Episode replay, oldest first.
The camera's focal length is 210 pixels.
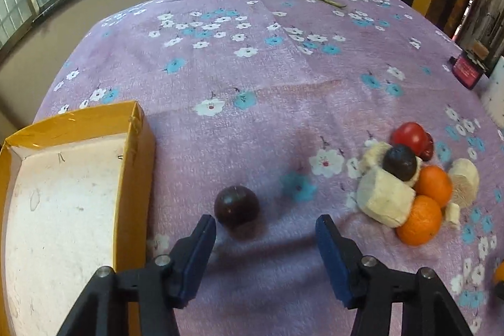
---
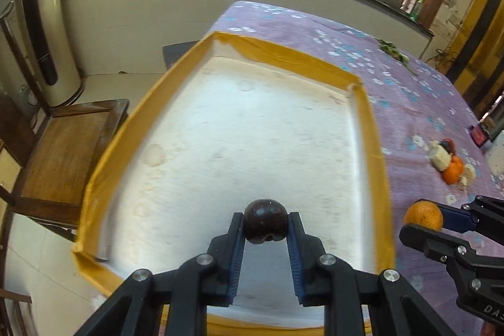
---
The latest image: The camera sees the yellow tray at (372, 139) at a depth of twenty-two centimetres.
